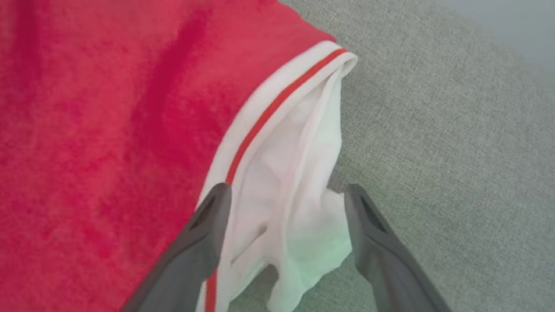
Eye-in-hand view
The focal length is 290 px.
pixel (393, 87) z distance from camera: 17 centimetres
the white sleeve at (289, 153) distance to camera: 13 centimetres
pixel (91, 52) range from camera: 13 centimetres
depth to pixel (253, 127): 12 centimetres
